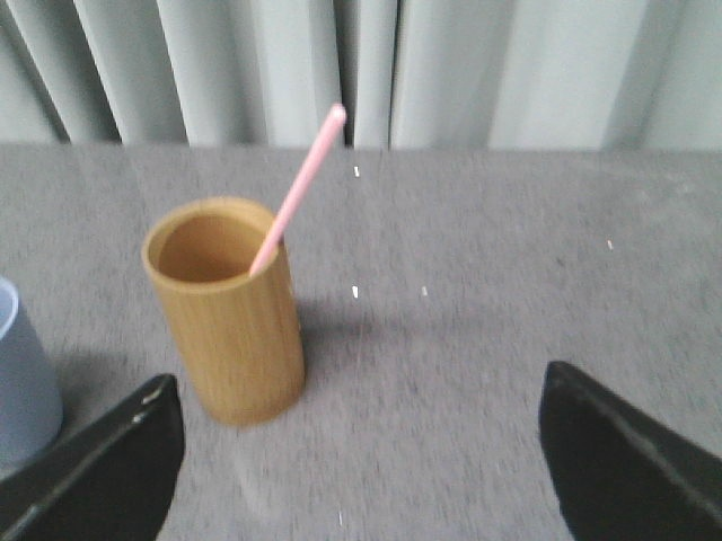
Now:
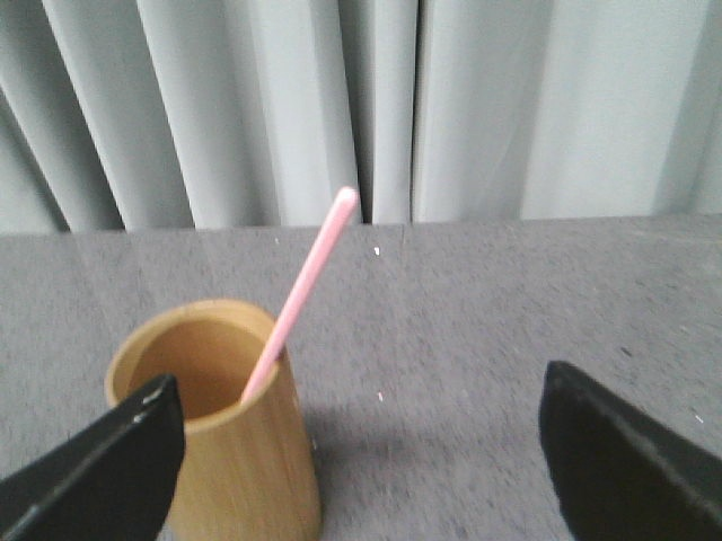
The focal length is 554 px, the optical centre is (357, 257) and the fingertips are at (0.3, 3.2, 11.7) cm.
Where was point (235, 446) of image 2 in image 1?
[244, 306]
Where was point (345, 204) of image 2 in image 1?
[336, 120]
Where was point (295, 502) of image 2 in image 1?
[287, 358]
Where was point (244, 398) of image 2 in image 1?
[252, 270]
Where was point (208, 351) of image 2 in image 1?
[218, 240]
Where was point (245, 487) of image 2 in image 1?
[250, 339]
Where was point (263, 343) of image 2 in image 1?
[264, 234]
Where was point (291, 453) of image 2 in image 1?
[286, 320]
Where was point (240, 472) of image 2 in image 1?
[248, 327]
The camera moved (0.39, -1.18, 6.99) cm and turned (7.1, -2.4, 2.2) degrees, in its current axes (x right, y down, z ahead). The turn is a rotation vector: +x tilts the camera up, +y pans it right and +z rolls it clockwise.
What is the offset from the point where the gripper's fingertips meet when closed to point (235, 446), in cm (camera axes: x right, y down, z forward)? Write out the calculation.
In image 1: (244, 306)
Lens distortion: small
Corrected for the turn = (244, 306) rotated by (-7.1, 2.4, -2.2) degrees = (269, 380)
Disparity in y = 380 - 446 = -66 px
Pixels from centre = 380 - 257 = 123 px
Depth = (focal length · move down - pixels from centre · move ahead) / disparity = (554 · (-1.18) - 123 · 6.99) / (-66) = (-653.72 - 859.77) / (-66) = -1513.49 / (-66) = 22.9 cm
Right of the camera = (x - centre x) · depth / focal length = (235 - 357) · 22.9 / 554 = -5.0 cm
Down from the camera = (y - centre y) · depth / focal length = (446 - 257) · 22.9 / 554 = 7.8 cm
Offset = (right, down, depth) - fingertips = (-5.0, 7.8, 22.9) - (0.3, 3.2, 11.7) = (-5.3, 4.6, 11.2) cm
Would closing now pinch that exact spot? no
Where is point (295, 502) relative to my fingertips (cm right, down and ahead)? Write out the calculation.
In image 1: (287, 358)
Lens distortion: small
Corrected for the turn = (287, 358) rotated by (-7.1, 2.4, -2.2) degrees = (314, 433)
Disparity in y = 433 - 502 = -69 px
Pixels from centre = 433 - 257 = 176 px
Depth = (focal length · move down - pixels from centre · move ahead) / disparity = (554 · (-1.18) - 176 · 6.99) / (-69) = (-653.72 - 1230.24) / (-69) = -1883.96 / (-69) = 27.3 cm
Right of the camera = (x - centre x) · depth / focal length = (295 - 357) · 27.3 / 554 = -3.1 cm
Down from the camera = (y - centre y) · depth / focal length = (502 - 257) · 27.3 / 554 = 12.1 cm
Offset = (right, down, depth) - fingertips = (-3.1, 12.1, 27.3) - (0.3, 3.2, 11.7) = (-3.4, 8.9, 15.6) cm
Would closing now pinch that exact spot? no
